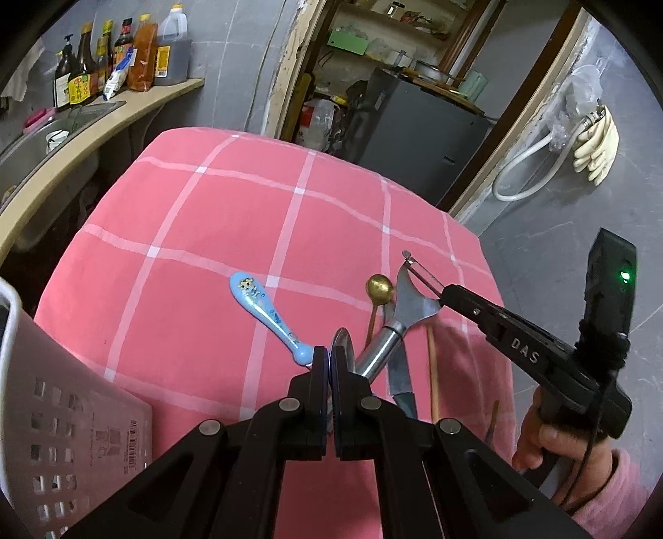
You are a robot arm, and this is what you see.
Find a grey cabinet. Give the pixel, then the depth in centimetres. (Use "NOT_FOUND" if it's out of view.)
column 414, row 125, 87.1 centimetres
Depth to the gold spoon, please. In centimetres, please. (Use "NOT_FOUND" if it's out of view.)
22.6
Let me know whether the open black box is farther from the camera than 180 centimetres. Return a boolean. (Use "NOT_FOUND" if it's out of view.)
NOT_FOUND
